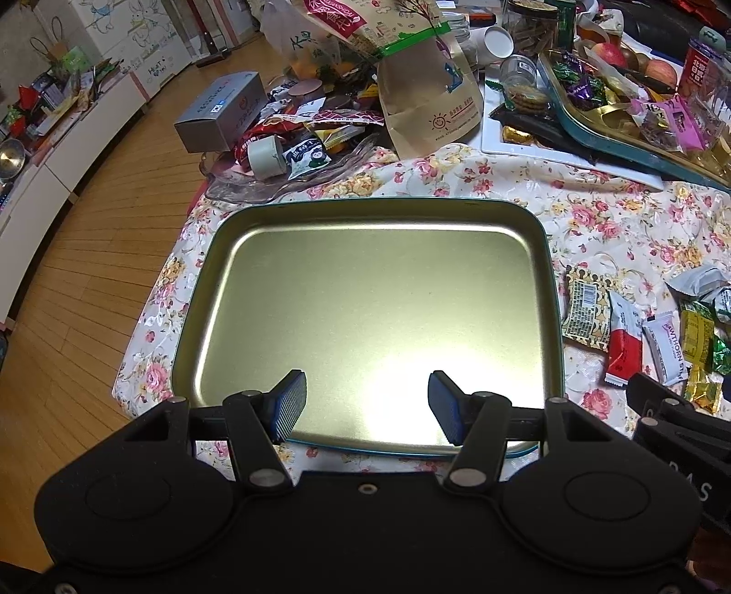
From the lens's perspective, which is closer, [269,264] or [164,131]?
[269,264]

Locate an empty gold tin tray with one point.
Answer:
[366,296]

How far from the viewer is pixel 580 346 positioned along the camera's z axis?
0.232 metres

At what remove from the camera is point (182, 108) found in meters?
1.351

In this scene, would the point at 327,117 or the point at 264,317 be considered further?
the point at 327,117

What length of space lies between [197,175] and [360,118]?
2.863ft

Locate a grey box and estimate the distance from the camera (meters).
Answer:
(219, 114), 0.345 meters

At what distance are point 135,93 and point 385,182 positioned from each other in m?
2.003

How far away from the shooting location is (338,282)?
0.297 metres

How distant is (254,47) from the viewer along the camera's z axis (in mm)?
1639

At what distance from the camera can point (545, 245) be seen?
24.7cm

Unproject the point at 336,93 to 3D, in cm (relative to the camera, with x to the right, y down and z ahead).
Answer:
(-4.7, -29.2, 42.5)

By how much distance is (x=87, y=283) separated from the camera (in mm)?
865

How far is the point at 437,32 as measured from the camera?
30.3cm

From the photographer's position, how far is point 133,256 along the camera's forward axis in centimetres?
85.9

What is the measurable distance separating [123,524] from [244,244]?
32.6 cm

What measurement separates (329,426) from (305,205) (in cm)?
20.1

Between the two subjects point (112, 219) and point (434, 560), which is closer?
point (434, 560)

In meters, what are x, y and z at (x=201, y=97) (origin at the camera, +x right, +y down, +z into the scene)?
(-0.231, -0.277, 0.370)
